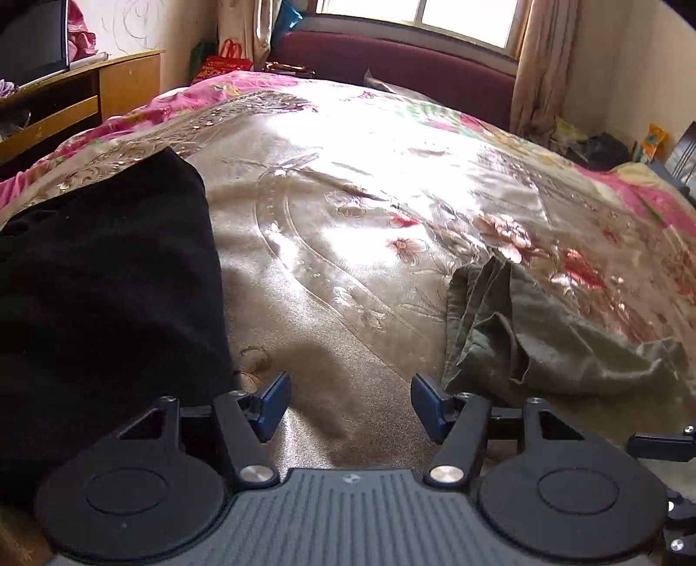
**Question:** Is it the pants located at (544, 340) or the dark red headboard located at (413, 61) that's closer to the camera? Answer in a sentence.
**Answer:** That's the pants.

**Question:** By how much does the camera's distance to pixel (553, 337) exceed its distance to the black garment located at (109, 283)? Measure in m. Answer in a sentence.
**Answer:** It's 0.021 m farther away.

**Question:** Tell me the distance from the viewpoint to pixel (576, 182). Measure in m. Tell me briefly.
**Answer:** 0.690 m.

